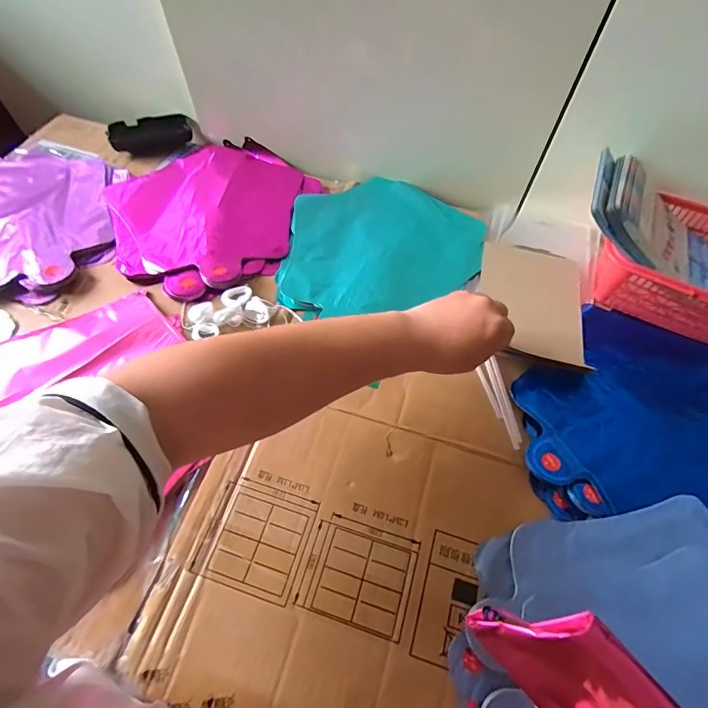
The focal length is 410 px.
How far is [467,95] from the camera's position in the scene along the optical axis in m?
0.614

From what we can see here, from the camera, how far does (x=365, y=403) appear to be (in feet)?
1.304

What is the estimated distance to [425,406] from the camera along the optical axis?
39.8 centimetres

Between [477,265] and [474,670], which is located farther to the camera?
[477,265]

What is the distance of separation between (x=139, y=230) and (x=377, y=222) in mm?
291

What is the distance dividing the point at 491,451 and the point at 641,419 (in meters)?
0.148

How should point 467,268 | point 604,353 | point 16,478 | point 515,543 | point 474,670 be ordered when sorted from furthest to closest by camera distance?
point 467,268
point 604,353
point 515,543
point 474,670
point 16,478

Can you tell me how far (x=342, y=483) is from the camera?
0.362m

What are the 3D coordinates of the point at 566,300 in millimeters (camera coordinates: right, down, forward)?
(242, -61, 469)

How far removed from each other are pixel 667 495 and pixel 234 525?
0.368 meters

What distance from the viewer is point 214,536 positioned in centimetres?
34.3

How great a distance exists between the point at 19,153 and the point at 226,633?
2.327ft

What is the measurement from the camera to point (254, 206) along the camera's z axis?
0.525m

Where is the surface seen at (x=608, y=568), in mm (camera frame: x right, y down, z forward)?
(203, 171, 328)

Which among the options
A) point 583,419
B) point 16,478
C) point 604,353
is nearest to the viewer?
point 16,478

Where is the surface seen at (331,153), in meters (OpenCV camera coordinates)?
(-0.033, -0.286, 0.586)

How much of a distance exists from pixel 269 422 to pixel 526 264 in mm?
374

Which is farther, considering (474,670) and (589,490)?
(589,490)

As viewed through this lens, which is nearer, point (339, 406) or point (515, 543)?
point (515, 543)

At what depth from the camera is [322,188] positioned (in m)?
0.567

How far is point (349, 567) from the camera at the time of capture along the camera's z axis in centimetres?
33.2

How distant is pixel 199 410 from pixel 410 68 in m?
0.560

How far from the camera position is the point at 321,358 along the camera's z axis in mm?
295
